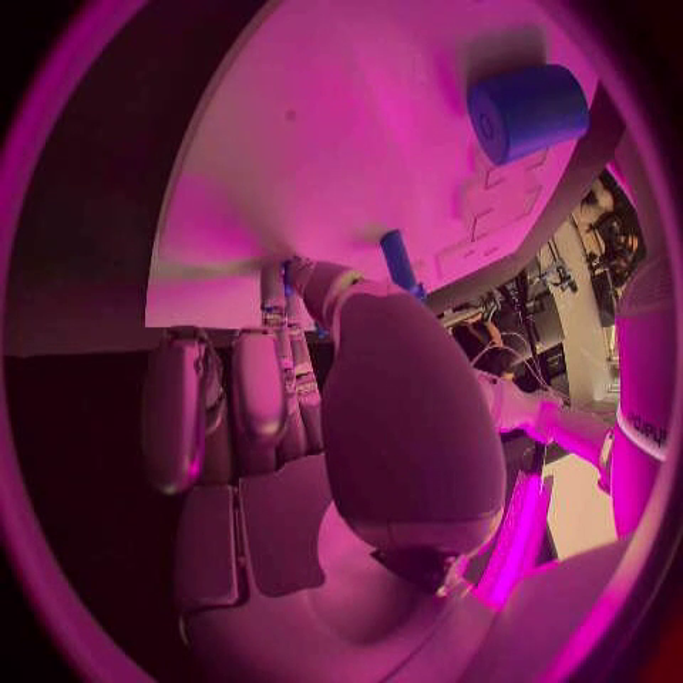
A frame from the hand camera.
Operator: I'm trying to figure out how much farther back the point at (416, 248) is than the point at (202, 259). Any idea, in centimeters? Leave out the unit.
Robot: 7.1
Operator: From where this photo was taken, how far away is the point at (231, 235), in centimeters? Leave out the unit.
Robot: 9.1
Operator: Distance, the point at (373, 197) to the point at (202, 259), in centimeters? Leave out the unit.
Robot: 10.7
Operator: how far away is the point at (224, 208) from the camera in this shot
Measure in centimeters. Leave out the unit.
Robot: 7.5
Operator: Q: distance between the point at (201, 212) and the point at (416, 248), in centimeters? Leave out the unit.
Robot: 17.2
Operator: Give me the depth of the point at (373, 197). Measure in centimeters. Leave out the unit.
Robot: 10.0
